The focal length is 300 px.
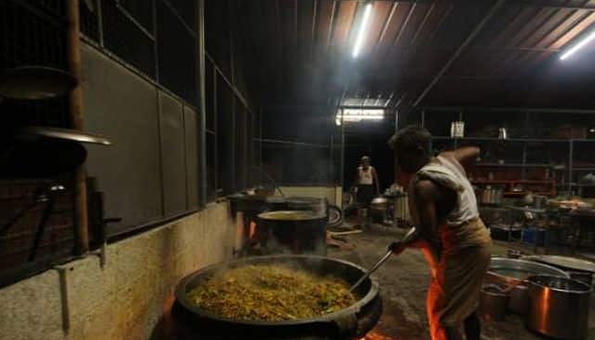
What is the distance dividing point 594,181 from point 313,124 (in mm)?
9483

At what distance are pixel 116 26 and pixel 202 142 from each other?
1.63 meters

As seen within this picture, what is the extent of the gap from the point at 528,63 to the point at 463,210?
790 cm

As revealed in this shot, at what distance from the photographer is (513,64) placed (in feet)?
25.7

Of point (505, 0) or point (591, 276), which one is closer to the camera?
point (591, 276)

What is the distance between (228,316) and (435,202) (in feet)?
5.52

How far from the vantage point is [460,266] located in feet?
7.60

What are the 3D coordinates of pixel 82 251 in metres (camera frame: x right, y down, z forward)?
(-1.04, 0.39, 1.43)

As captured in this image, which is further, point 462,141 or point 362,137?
point 362,137

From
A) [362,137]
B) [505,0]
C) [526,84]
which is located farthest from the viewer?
[362,137]

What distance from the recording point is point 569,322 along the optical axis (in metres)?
3.09

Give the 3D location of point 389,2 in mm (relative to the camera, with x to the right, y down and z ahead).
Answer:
(1668, -3033, 5363)

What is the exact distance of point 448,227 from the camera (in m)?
2.34

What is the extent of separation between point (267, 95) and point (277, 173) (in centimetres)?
266

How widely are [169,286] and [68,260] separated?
3.76 feet

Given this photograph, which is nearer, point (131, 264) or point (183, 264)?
point (131, 264)

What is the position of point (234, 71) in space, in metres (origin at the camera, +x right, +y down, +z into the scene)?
(-1.27, -1.99, 5.98)

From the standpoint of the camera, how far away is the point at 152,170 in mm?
2352

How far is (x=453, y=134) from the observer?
967cm

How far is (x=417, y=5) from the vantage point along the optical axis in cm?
541

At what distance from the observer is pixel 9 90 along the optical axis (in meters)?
0.87

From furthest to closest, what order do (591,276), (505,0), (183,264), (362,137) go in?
(362,137) > (505,0) > (591,276) > (183,264)

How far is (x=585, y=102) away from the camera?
32.1 feet
